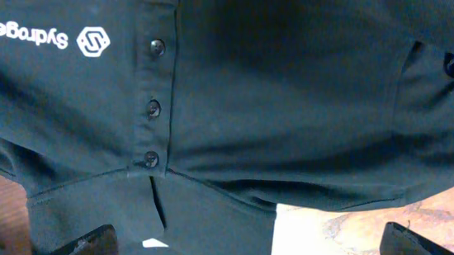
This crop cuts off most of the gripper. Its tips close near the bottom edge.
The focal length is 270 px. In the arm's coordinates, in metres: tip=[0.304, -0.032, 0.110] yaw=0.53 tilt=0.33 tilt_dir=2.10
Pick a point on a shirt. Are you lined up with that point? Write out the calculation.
Shirt: at (186, 112)
Where the gripper would land: (247, 176)
Offset right in the picture ≈ -0.049 m
Offset up in the picture ≈ 0.051 m
Picture right, in the arm's axes = (cos(yaw), sin(yaw)) = (cos(0.53), sin(0.53)) = (0.863, 0.506)
Picture up, in the arm's axes = (-sin(yaw), cos(yaw)) = (-0.506, 0.863)
Move = offset right × picture right + offset up × picture up = -0.049 × (0.863, 0.506) + 0.051 × (-0.506, 0.863) = (-0.068, 0.019) m
New position = tip + move = (0.304, -0.032) + (-0.068, 0.019) = (0.236, -0.013) m
Length of the move = √((-0.068)² + 0.019²) = 0.071 m
Lined up (within 0.02 m)? 0.071 ≥ 0.02, so no
